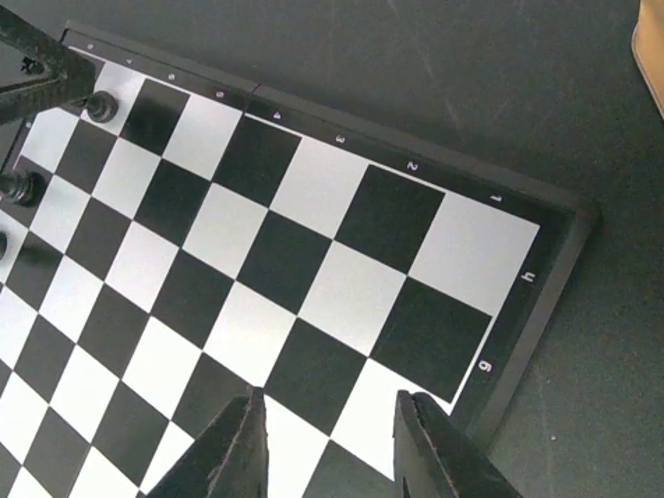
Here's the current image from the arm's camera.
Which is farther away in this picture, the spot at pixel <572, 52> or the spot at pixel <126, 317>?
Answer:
spot at pixel <126, 317>
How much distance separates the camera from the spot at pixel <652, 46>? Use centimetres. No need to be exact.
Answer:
17
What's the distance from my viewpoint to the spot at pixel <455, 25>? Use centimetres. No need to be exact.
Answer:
21
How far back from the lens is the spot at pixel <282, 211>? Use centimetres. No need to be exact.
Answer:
21
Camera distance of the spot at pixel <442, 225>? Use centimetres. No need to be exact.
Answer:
19
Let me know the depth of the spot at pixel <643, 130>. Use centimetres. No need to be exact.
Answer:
18
